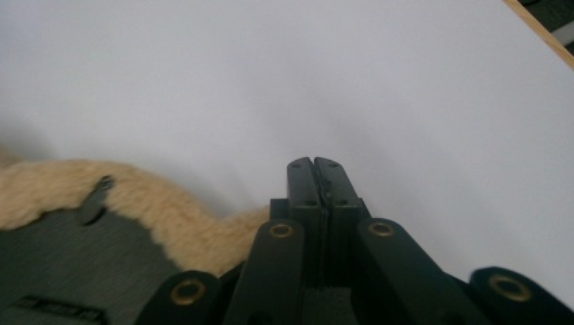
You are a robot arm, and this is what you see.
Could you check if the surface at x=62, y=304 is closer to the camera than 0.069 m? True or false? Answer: false
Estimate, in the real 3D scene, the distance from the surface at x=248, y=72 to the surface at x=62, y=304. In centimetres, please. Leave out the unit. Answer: 13.5
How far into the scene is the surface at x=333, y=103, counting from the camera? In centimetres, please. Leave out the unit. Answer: 17.3
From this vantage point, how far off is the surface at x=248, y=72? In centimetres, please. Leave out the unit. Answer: 17.2
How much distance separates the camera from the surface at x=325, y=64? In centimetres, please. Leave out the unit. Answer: 18.0
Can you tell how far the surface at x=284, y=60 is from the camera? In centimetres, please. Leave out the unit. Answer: 17.8
